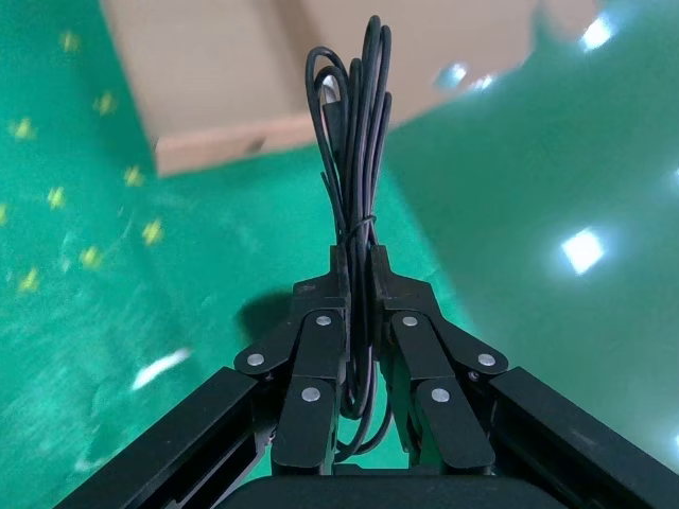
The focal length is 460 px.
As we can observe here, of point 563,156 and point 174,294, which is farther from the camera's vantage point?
point 563,156

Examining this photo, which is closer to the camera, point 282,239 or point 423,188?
point 282,239

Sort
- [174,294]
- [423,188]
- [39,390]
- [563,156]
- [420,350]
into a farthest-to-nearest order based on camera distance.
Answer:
[563,156], [423,188], [174,294], [39,390], [420,350]

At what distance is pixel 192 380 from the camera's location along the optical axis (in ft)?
1.271

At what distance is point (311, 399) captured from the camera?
0.288 ft

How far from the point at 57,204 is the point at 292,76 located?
0.870ft

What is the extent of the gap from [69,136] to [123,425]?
25.6 cm

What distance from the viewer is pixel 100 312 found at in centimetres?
37.7

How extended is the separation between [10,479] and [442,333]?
36.9cm

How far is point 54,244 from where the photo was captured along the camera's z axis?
378mm

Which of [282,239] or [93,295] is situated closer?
[93,295]

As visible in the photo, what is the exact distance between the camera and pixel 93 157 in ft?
1.347

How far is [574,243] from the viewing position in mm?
641

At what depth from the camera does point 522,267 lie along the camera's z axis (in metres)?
0.587

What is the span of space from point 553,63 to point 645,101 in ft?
0.711

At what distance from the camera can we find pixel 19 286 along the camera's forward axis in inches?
14.18

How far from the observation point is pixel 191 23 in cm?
47.4

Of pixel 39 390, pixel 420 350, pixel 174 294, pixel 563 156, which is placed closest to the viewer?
pixel 420 350

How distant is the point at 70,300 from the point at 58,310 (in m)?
0.011

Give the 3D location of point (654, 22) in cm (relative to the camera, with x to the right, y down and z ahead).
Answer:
(61.8, -45.6, 91.7)

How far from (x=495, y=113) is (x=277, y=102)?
0.332 m

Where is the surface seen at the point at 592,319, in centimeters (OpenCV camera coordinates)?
(33.2, 8.6, 61.0)

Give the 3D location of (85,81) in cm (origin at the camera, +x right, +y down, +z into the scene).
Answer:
(-23.7, -16.2, 42.7)
